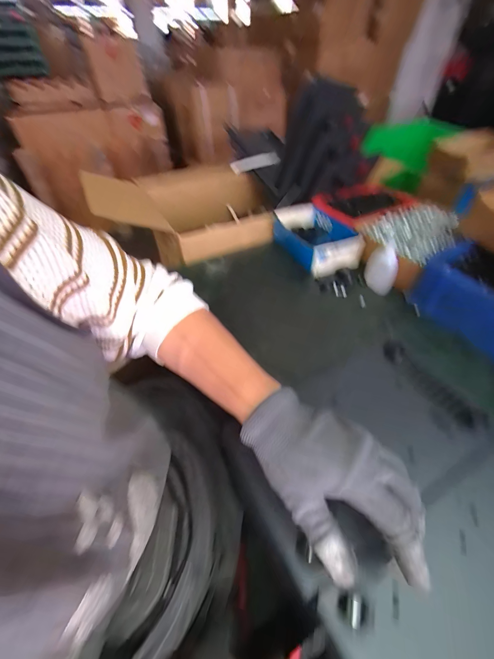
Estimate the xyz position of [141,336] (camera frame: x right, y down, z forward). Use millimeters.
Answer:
(-111, 7, 290)

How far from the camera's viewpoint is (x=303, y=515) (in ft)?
0.63

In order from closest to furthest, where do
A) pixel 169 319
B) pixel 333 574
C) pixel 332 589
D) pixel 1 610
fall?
pixel 1 610, pixel 333 574, pixel 332 589, pixel 169 319

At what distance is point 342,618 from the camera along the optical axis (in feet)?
0.66

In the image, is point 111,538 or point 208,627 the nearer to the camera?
point 111,538

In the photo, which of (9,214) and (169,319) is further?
(169,319)

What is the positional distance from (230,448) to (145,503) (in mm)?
91

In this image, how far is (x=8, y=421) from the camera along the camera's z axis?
151mm

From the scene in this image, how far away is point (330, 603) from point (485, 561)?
0.13 m

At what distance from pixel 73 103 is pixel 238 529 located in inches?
112.39

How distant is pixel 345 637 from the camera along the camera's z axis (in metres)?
0.19

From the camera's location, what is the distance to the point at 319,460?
7.61 inches

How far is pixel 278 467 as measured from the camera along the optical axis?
0.668ft

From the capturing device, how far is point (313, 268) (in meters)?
0.50

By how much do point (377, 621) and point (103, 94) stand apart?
272.7 cm

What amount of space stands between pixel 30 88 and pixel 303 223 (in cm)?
247.3

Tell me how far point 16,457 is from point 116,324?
0.412 ft

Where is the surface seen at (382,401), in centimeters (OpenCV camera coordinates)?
(15.4, 8.1, 31.3)

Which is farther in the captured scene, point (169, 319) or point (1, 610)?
point (169, 319)

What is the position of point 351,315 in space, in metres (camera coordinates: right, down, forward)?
(0.165, -0.022, 0.439)

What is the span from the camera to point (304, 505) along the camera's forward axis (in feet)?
0.63

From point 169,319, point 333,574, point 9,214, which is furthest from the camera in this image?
point 169,319

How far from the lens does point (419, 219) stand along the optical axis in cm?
55.7
